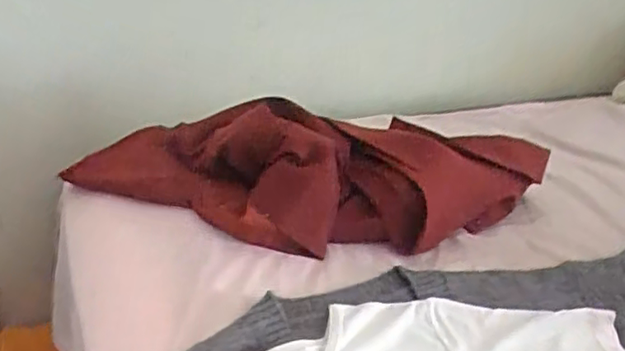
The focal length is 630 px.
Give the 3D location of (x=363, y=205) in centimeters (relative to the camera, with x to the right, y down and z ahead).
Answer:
(5.7, 3.4, 71.5)

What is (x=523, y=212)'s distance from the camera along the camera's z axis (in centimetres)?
83.8

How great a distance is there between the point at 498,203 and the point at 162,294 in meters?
0.394

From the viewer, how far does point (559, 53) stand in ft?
3.897

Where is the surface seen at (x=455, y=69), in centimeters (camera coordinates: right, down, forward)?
(25.4, -18.8, 112.3)

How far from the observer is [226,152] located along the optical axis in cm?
77.7

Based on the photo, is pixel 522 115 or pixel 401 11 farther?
pixel 522 115

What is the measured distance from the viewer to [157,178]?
77.6 cm

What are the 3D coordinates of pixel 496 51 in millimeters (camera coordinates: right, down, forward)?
(320, -216, 1100)

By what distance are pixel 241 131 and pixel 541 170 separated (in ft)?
1.329

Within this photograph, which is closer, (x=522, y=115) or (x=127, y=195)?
(x=127, y=195)

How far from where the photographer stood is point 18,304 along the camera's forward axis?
1.163 m

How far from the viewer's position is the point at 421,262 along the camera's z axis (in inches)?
28.03

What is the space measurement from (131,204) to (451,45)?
0.570 m

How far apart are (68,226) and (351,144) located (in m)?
0.349

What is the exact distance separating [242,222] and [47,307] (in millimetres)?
643

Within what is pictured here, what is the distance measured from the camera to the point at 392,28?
2.936ft

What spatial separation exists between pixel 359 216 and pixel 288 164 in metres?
0.097

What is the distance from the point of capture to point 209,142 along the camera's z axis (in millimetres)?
781

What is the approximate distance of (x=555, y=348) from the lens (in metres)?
0.614

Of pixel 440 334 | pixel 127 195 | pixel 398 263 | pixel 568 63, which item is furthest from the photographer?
pixel 568 63

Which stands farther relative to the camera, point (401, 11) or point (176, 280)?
point (401, 11)

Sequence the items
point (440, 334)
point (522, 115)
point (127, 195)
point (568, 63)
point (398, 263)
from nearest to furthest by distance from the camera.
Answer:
point (440, 334)
point (398, 263)
point (127, 195)
point (522, 115)
point (568, 63)
